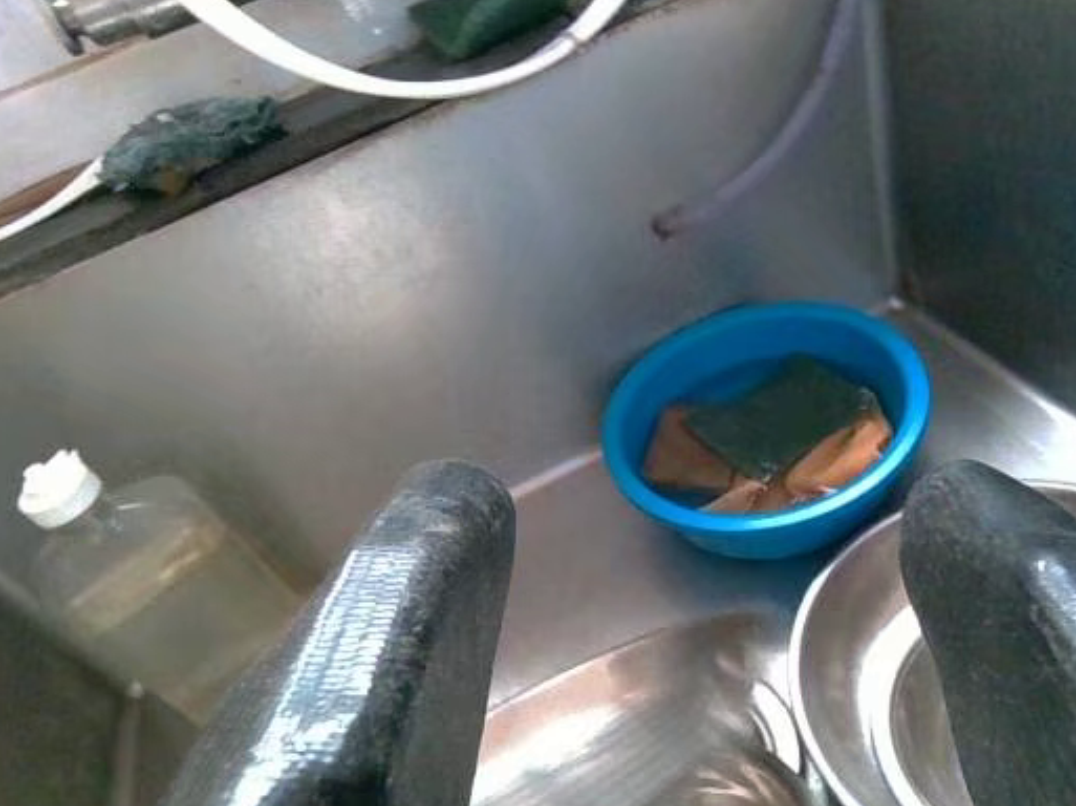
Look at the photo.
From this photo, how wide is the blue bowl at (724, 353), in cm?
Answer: About 15.5 cm.
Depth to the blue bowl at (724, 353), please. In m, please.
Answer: About 0.454 m.
